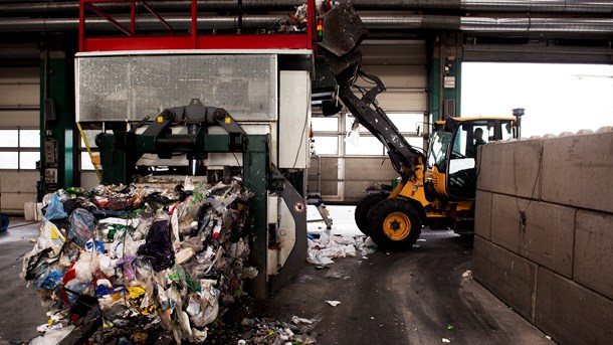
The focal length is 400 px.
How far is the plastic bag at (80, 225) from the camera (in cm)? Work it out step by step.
Endpoints: (82, 208), (82, 248)
Real span ≈ 25.2 cm
Span in the image = 248 - 208 = 40 px
Distance from the camera = focal length * real span / span in the image = 400 * 25.2 / 40 = 252.0 cm
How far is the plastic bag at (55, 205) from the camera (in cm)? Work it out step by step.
Endpoints: (56, 193), (56, 219)
Real span ≈ 17.2 cm
Span in the image = 219 - 193 = 26 px
Distance from the camera = focal length * real span / span in the image = 400 * 17.2 / 26 = 264.6 cm
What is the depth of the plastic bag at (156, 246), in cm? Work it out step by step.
Endpoints: (156, 220), (156, 271)
Real span ≈ 30.7 cm
Span in the image = 271 - 220 = 51 px
Distance from the camera = focal length * real span / span in the image = 400 * 30.7 / 51 = 240.8 cm
